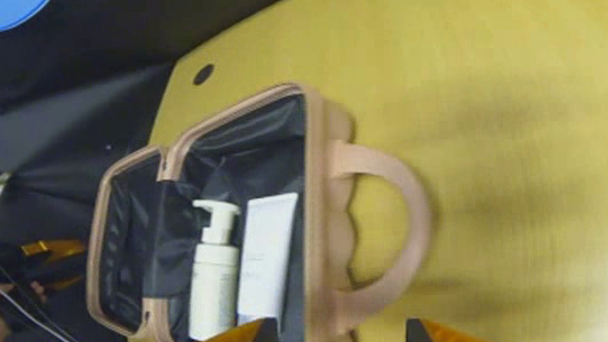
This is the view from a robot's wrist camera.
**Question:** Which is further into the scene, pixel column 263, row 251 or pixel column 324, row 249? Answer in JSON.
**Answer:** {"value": "pixel column 263, row 251"}

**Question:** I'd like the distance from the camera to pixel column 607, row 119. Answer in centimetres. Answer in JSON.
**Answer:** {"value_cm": 18.9}

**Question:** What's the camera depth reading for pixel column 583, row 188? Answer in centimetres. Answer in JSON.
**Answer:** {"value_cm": 19.2}

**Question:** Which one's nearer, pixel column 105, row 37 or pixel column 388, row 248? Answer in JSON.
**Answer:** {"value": "pixel column 388, row 248"}

